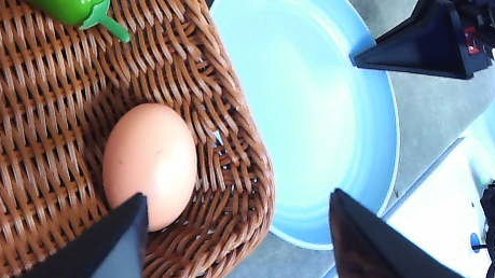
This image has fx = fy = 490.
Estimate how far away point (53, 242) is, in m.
0.222
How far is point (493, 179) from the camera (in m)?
0.553
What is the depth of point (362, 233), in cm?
10.0
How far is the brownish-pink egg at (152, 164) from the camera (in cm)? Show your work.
Physical size: about 4.7 cm
Edge pixels: (108, 137), (193, 189)
Size in the image = sqrt((193 - 108)^2 + (189 - 137)^2) = 100 px
Depth = focal length * physical size / size in the image = 490 * 4.7 / 100 = 23.0 cm
